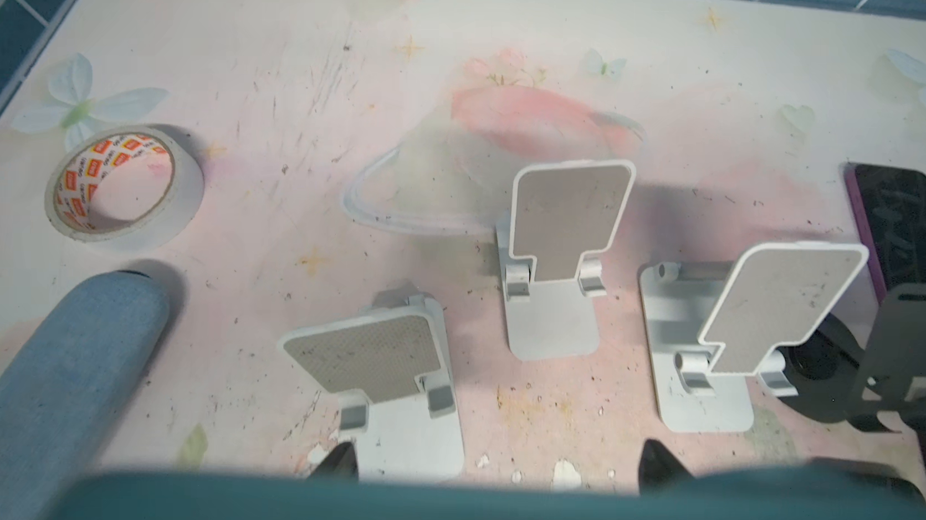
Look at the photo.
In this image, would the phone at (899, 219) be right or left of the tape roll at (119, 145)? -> right
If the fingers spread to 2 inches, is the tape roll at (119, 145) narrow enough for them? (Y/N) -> N
